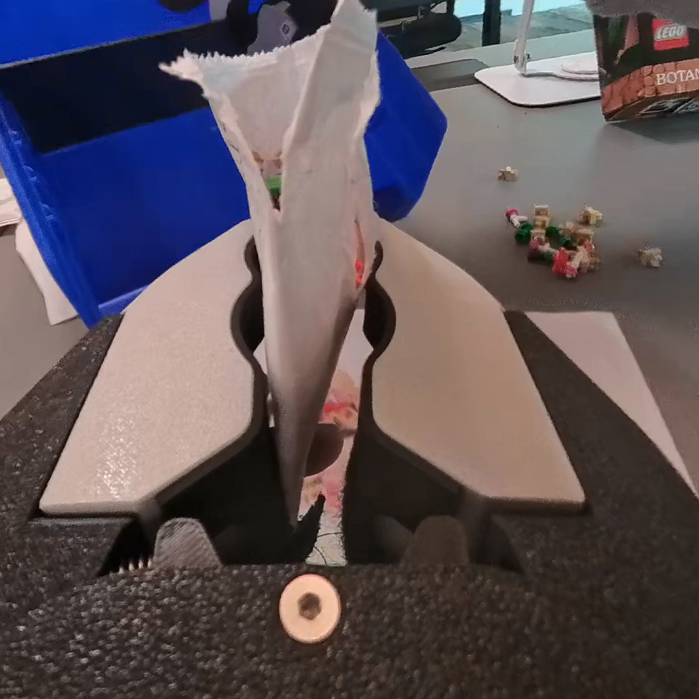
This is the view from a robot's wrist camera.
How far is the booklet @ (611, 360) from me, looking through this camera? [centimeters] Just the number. 23.3
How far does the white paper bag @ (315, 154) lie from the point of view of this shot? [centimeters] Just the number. 6.8
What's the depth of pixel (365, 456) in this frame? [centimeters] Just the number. 7.9
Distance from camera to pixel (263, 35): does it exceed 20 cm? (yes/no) Yes
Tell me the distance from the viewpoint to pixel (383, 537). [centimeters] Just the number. 18.1
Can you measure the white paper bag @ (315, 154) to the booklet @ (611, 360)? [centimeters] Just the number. 20.4
